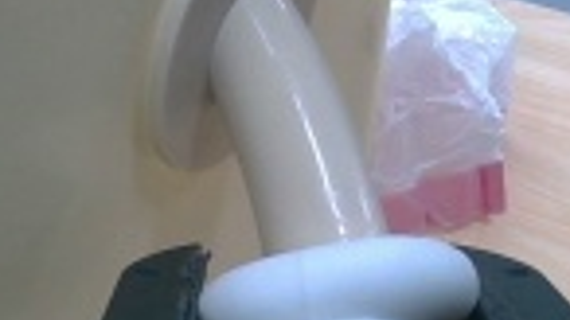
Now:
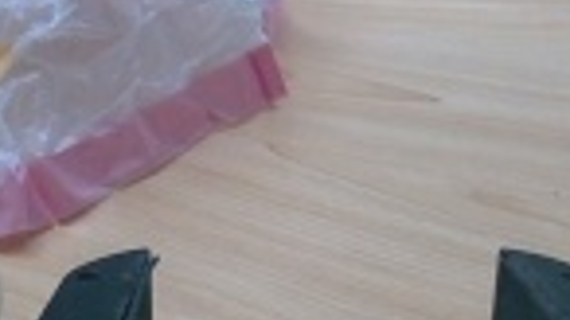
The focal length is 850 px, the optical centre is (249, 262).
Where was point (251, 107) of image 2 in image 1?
[468, 216]
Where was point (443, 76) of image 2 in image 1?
out of view
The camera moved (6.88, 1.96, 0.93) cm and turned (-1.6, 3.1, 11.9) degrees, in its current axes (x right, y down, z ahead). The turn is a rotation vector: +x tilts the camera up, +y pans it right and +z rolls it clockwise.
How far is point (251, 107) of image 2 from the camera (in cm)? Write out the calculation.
In image 1: (468, 216)
Lens distortion: small
With the camera's turn undone = (468, 216) rotated by (1.6, -3.1, -11.9) degrees = (404, 154)
Disparity in x = 404 - 251 = 153 px
Pixels from centre = 404 - 249 = 155 px
Depth = (focal length * move right - pixels from centre * move ahead) / disparity = (850 * 6.88 - 155 * 0.93) / 153 = (5848 - 144.15) / 153 = 5703.85 / 153 = 37.3 cm
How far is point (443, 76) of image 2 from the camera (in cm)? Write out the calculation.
In image 1: out of view, so can't triangulate
Estimated depth ~ 37.1 cm
